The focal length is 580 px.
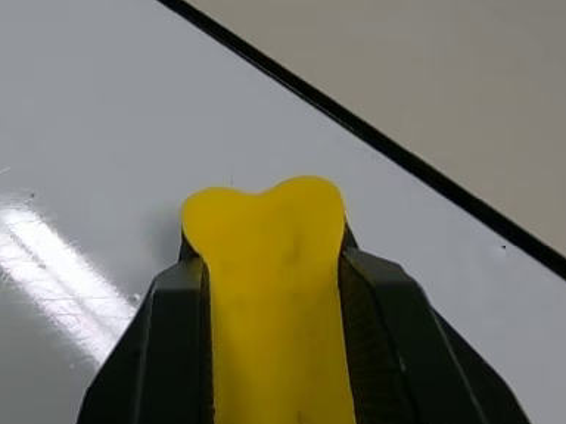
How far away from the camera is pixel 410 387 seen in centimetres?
6.7

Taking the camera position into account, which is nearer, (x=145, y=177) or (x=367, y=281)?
(x=367, y=281)

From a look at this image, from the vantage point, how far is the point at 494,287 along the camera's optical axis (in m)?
0.125

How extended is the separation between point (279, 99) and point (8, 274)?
7.5 cm

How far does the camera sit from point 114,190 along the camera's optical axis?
0.133 metres

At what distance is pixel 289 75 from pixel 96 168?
0.053 m

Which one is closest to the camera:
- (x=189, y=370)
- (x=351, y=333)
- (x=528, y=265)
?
(x=189, y=370)

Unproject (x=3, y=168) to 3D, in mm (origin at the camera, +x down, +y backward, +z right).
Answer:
(-10, -133, -66)

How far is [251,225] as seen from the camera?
103 millimetres

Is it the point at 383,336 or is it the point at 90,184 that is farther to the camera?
the point at 90,184

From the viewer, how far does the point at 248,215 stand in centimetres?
10.4

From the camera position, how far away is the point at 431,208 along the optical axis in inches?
5.22

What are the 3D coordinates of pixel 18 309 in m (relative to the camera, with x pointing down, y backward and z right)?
(0.021, -0.119, -0.057)

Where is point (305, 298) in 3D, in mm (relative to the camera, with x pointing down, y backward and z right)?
(14, -97, 3)

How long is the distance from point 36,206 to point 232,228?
0.179ft

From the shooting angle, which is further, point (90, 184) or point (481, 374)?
point (90, 184)

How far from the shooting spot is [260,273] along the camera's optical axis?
0.099m

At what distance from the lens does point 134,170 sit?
0.135 metres

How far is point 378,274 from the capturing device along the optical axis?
8.7cm

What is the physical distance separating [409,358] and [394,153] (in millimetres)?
77

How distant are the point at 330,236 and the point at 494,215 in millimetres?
49

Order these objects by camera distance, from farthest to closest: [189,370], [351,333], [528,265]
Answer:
[528,265] → [351,333] → [189,370]

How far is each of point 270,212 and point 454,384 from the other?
0.153 ft
